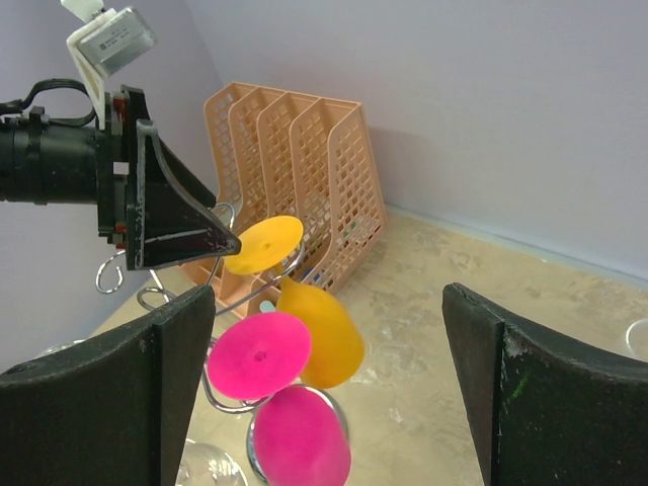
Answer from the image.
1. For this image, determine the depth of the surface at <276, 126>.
Depth: 69.9 cm.
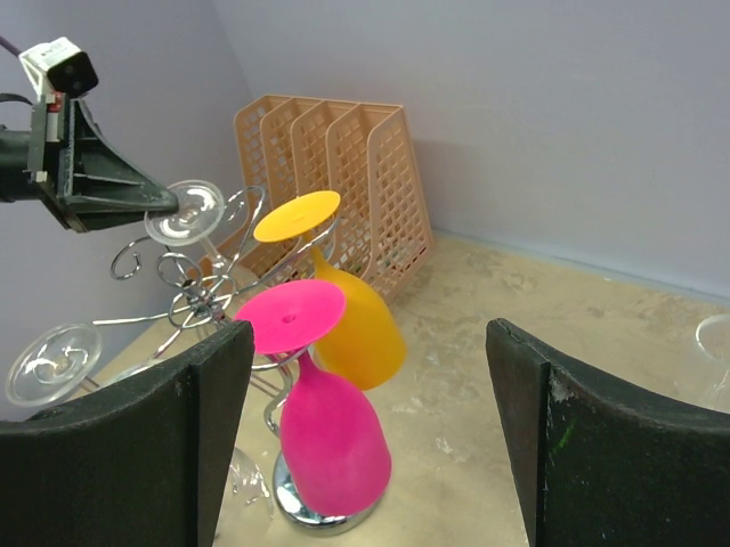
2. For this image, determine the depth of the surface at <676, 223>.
Depth: 58.5 cm.
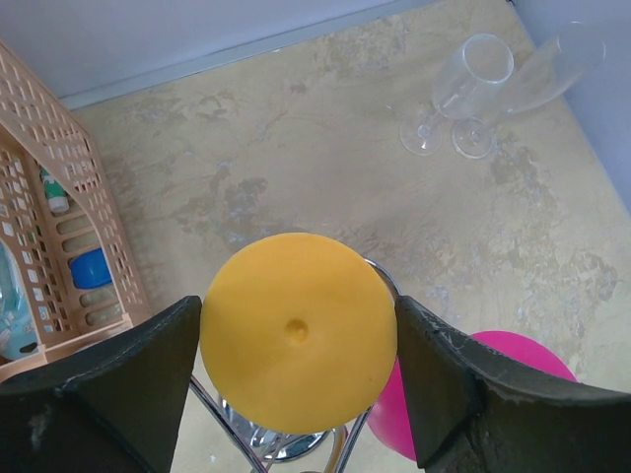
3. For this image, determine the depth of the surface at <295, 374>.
Depth: 13.7 cm.
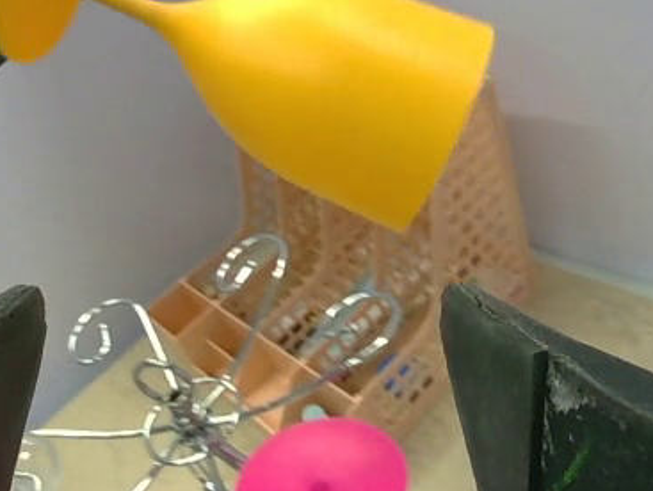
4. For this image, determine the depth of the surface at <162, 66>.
Depth: 90.6 cm.
